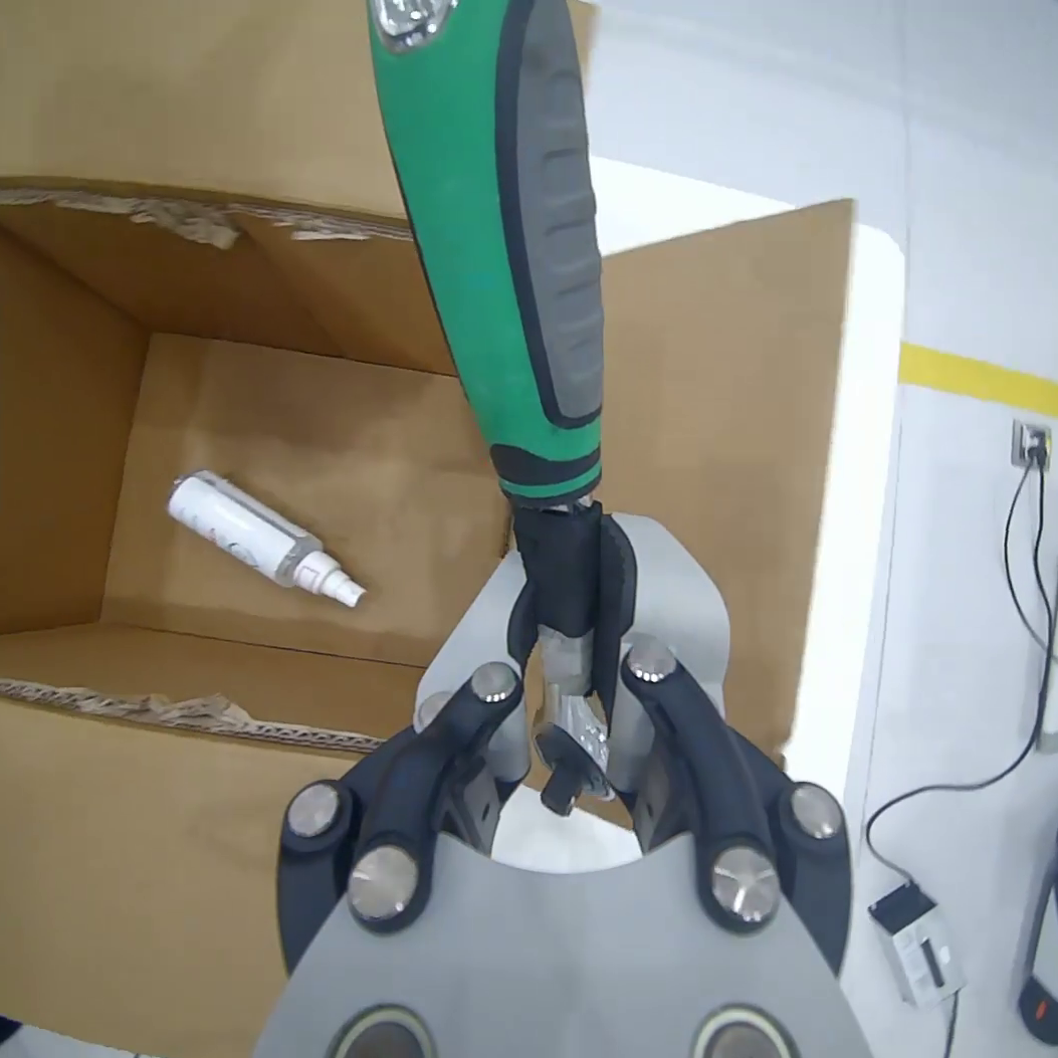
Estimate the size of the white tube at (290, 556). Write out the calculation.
True size: about 14.4 cm
Edges: (175, 483), (358, 599)
Apparent size = sqrt((358 - 175)^2 + (599 - 483)^2) = 217 px
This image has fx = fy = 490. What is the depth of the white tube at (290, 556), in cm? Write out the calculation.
Depth = focal length * true size / apparent size = 490 * 14.4 / 217 = 32.5 cm
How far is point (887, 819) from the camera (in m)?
0.993
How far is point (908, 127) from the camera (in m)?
1.173
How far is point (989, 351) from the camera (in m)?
1.132
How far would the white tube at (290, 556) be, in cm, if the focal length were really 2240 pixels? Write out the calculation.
Depth = focal length * true size / apparent size = 2240 * 14.4 / 217 = 148.6 cm
